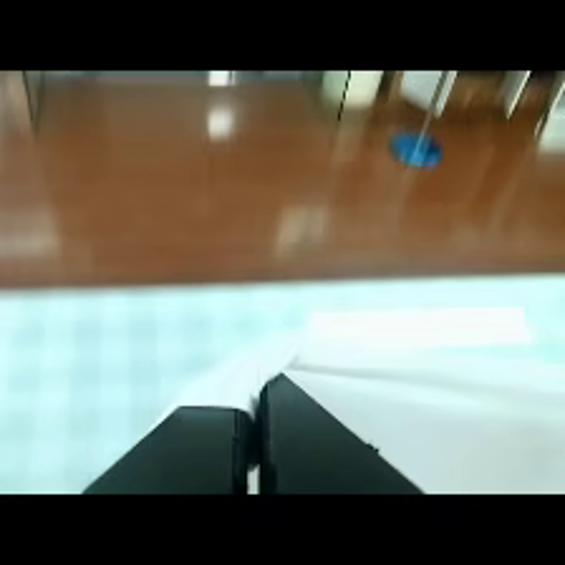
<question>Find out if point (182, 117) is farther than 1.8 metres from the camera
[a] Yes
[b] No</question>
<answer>b</answer>
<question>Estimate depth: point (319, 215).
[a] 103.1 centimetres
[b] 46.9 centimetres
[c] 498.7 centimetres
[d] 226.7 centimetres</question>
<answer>a</answer>
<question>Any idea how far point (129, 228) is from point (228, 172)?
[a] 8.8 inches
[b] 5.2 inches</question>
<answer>a</answer>
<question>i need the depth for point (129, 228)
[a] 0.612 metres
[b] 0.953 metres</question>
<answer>b</answer>
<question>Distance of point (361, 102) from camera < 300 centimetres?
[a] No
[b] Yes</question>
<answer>b</answer>
